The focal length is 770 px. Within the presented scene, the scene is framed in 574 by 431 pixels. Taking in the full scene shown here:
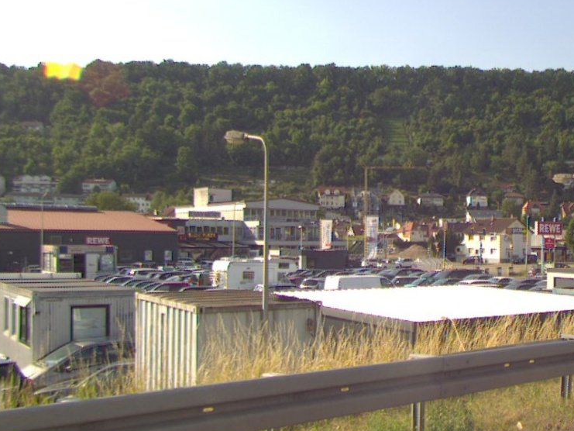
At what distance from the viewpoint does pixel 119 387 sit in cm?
675

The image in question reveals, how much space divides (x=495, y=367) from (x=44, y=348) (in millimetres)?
17928

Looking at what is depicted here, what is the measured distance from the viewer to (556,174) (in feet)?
64.8

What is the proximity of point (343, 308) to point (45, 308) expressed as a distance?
331 inches

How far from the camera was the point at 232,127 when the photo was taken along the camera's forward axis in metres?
14.6

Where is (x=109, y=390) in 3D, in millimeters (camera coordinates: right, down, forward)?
(-1468, 1435, 6733)

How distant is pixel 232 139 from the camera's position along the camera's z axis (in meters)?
14.6

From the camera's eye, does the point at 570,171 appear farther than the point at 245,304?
Yes

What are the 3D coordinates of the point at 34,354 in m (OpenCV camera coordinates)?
(-6.59, 3.59, 21.50)

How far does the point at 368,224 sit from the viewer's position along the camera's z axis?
7530cm

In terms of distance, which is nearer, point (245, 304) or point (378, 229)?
point (245, 304)

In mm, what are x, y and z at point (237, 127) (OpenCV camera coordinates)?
(-838, -1529, 14457)

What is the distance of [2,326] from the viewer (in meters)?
25.5

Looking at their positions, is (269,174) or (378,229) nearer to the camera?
(269,174)

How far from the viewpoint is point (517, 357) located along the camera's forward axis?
19.6 feet

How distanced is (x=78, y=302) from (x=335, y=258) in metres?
54.7

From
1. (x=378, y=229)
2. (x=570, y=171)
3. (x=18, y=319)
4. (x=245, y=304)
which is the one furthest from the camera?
(x=378, y=229)

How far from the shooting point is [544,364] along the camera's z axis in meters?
6.11

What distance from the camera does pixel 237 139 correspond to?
47.5ft

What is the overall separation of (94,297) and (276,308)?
1011cm

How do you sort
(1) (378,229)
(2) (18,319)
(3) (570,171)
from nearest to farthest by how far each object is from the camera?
(3) (570,171) < (2) (18,319) < (1) (378,229)

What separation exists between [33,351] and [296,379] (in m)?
15.6

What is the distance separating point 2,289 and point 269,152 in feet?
50.3
